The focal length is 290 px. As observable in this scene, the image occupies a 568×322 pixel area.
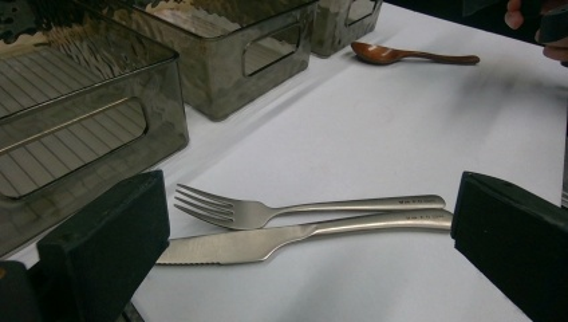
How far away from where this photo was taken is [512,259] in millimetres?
67

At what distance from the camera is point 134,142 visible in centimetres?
19.6

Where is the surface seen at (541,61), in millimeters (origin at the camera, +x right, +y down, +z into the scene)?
(371, -144, 416)

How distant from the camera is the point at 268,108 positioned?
0.287 metres

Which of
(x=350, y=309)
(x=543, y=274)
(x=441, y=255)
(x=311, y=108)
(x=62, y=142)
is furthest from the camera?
(x=311, y=108)

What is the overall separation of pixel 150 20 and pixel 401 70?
0.287 metres

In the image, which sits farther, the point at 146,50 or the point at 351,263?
the point at 146,50

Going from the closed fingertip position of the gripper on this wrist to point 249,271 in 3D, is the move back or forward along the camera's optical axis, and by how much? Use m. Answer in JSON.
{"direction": "forward", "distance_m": 0.060}

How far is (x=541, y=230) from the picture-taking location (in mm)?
61

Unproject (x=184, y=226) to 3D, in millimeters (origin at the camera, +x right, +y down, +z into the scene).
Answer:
(-66, 43, 191)

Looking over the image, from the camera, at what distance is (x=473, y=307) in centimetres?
17.1

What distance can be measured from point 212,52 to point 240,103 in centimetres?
6.5

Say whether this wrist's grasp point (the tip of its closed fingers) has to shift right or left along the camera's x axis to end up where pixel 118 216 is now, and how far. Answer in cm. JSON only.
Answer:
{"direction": "left", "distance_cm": 4.9}

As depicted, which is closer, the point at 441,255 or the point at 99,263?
the point at 99,263

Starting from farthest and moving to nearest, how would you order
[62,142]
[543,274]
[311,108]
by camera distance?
1. [311,108]
2. [62,142]
3. [543,274]

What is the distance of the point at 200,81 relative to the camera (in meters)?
0.242

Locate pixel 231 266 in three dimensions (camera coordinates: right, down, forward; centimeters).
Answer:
(-3.2, 6.3, 17.5)

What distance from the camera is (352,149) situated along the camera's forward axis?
0.842 ft

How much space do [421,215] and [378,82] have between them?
185mm

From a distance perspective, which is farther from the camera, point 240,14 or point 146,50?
point 240,14

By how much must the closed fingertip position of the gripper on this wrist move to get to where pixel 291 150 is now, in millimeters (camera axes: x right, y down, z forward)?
(-3, -16, 134)

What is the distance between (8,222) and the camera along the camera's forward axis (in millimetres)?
156

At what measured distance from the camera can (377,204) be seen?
0.697ft

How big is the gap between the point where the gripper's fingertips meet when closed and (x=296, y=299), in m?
0.088

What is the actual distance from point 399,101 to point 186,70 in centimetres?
22.0

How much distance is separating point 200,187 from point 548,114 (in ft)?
1.242

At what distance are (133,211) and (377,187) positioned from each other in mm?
192
